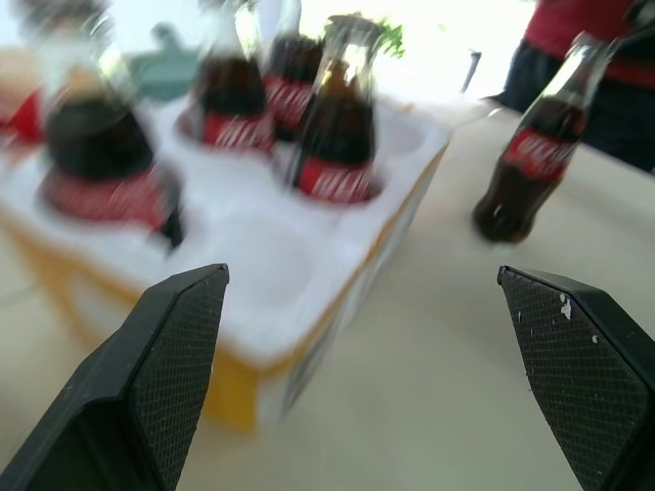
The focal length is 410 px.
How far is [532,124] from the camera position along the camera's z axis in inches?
12.88

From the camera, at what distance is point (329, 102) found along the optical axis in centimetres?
21.6

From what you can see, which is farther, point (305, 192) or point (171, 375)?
point (305, 192)

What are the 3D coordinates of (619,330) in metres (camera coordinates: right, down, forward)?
(0.049, 0.014, 0.067)

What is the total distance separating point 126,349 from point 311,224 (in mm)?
153

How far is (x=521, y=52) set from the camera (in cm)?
85.5

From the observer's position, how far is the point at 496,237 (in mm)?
379

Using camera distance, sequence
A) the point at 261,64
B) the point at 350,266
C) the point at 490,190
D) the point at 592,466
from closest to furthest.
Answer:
the point at 592,466 → the point at 350,266 → the point at 261,64 → the point at 490,190

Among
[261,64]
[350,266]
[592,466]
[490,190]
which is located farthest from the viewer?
[490,190]

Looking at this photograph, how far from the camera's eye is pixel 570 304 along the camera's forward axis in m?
0.075

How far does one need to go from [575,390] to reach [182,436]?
72 mm

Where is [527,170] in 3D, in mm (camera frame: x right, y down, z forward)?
(168, -65, 336)

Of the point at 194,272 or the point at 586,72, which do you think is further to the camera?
the point at 586,72

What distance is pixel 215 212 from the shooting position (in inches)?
8.48

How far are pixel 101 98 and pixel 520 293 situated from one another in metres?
0.179

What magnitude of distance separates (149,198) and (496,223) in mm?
302

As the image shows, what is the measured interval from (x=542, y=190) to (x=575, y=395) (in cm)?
31.2

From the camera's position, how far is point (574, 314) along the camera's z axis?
0.241ft

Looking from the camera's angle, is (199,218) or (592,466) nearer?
(592,466)

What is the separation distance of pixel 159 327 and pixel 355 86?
0.183 m

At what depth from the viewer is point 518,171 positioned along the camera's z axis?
1.124 feet

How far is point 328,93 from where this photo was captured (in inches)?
8.47

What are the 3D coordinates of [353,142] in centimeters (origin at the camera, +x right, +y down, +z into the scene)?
(1.5, -5.9, 22.5)
